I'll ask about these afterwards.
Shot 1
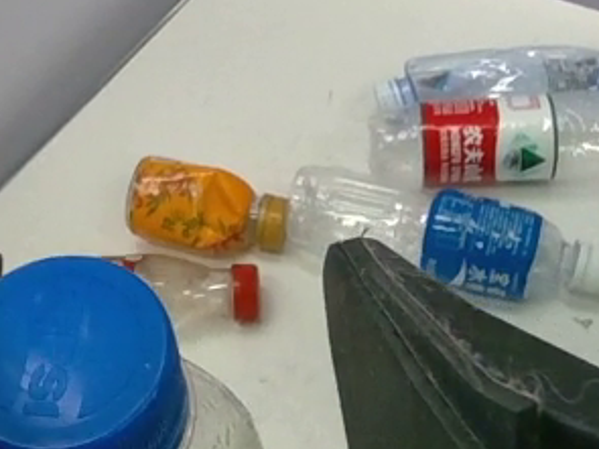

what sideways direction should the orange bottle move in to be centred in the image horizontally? right
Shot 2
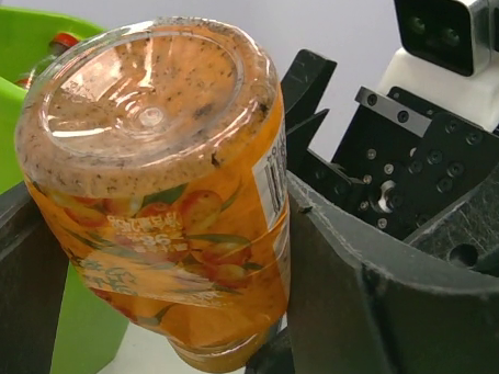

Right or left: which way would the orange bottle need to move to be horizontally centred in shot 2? right
